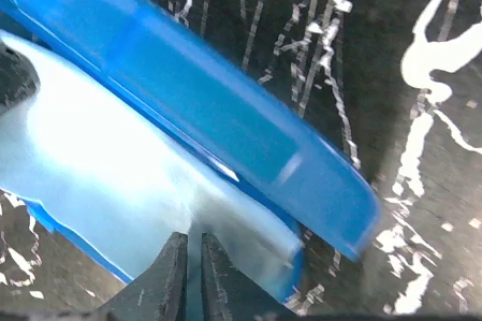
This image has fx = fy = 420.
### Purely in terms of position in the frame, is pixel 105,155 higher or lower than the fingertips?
higher

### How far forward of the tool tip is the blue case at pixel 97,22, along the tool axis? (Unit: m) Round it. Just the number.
0.03

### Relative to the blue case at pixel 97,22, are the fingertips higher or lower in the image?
lower

